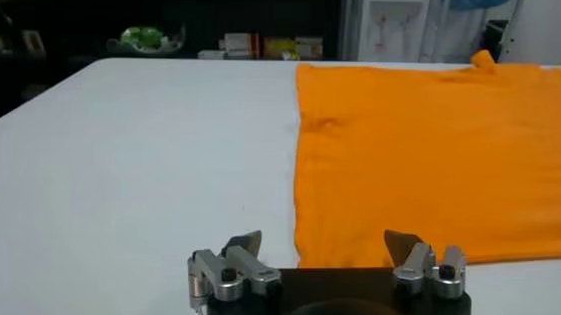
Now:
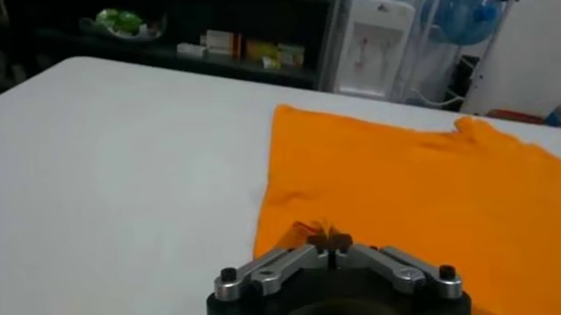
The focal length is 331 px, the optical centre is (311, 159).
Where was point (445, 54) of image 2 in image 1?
[470, 23]
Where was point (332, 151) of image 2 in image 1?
[364, 111]
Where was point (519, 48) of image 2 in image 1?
[551, 3]
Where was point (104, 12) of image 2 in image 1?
[127, 31]
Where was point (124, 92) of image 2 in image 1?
[149, 83]
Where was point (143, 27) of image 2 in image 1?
[164, 40]
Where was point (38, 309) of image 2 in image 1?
[84, 274]
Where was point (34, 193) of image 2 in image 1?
[72, 174]
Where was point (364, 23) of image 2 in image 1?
[380, 1]
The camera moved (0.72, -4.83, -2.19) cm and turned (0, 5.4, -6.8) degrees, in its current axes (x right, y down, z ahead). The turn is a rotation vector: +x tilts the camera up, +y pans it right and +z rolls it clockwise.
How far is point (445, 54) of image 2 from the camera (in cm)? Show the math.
In image 1: (470, 23)
Lens distortion: small
Corrected for the turn = (470, 23) rotated by (0, -5.4, 6.8) degrees = (447, 46)
Disparity in y = 46 - 54 = -8 px, too small to triangulate
Depth by eye ≈ 195.5 cm
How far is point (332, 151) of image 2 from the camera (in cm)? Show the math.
In image 1: (364, 111)
Lens distortion: small
Corrected for the turn = (364, 111) rotated by (0, -5.4, 6.8) degrees = (338, 116)
Disparity in y = 116 - 151 = -35 px
Pixels from centre = 116 - 159 = -43 px
Depth = (focal length · move down - pixels from centre · move ahead) / disparity = (331 · (-4.83) - (-43) · (-2.19)) / (-35) = (-1598.73 - 94.17) / (-35) = -1692.9 / (-35) = 48.4 cm
